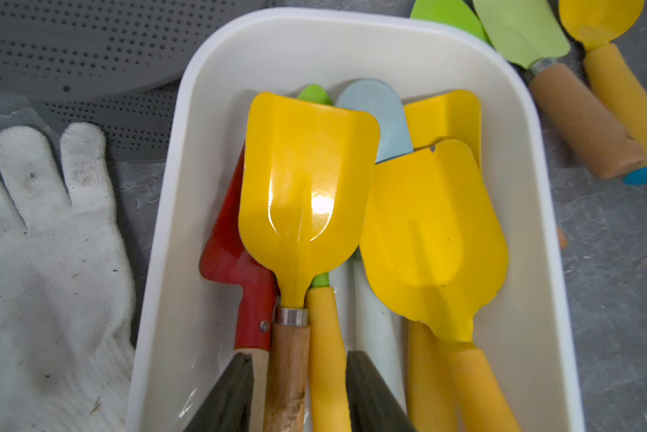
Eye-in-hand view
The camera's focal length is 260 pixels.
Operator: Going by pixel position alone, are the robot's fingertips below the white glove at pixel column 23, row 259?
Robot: Yes
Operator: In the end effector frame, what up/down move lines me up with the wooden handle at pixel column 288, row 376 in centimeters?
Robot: Down 3 cm
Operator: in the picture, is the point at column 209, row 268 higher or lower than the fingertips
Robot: Higher
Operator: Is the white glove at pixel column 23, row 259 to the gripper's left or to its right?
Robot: Left
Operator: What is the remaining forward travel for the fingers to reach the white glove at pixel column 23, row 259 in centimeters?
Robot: 6 cm
